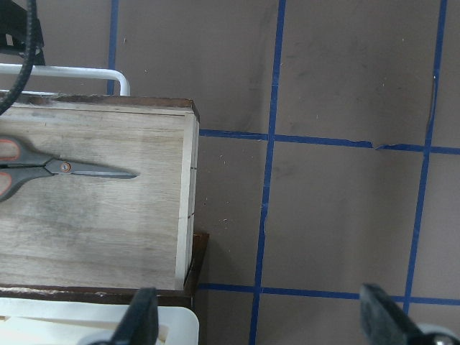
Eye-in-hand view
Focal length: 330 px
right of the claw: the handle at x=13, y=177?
no

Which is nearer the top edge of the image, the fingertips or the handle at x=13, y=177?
the handle at x=13, y=177

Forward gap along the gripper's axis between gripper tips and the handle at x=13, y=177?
0.16 m

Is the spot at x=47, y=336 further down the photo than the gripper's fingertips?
yes

